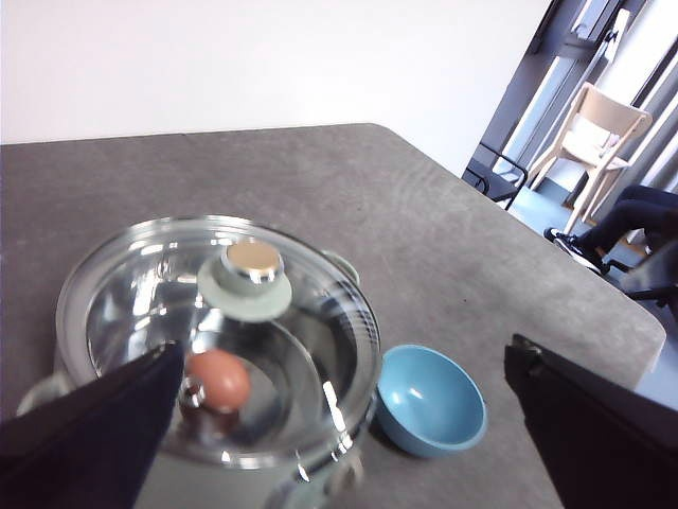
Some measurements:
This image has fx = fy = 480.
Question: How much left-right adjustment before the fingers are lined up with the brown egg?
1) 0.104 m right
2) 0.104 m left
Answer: 2

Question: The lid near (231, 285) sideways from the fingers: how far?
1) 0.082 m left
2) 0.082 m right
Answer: 1

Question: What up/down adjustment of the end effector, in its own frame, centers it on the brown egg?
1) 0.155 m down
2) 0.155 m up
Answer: 1

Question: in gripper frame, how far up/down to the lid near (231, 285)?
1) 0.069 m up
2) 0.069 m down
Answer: 2

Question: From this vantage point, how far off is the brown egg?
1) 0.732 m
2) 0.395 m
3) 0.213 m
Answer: 2

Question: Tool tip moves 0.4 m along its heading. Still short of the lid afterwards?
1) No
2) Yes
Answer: 1

